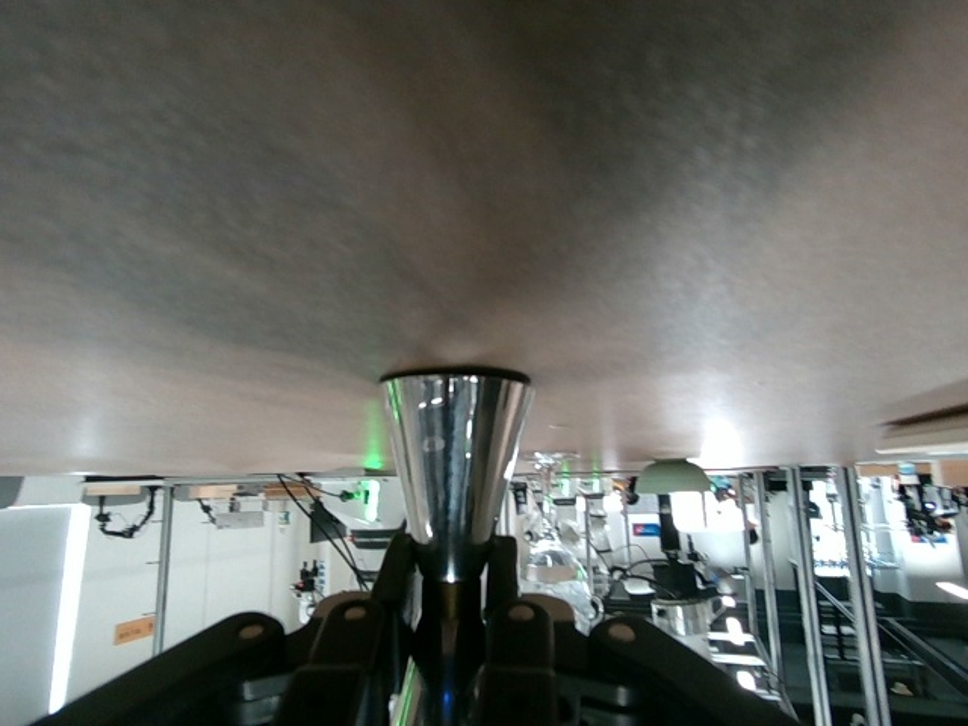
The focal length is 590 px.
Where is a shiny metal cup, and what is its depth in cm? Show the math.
Location: (456, 419)
Endpoints: (454, 371), (484, 559)
Apparent size = √((484 − 454)² + (559 − 371)²) = 190 px
Actual size ≈ 4.6 cm
Depth = focal length × actual size ÷ apparent size = 590 × 4.6 ÷ 190 = 14.3 cm
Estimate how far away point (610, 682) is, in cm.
10.5
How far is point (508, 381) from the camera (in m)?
0.136
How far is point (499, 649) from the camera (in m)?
0.103
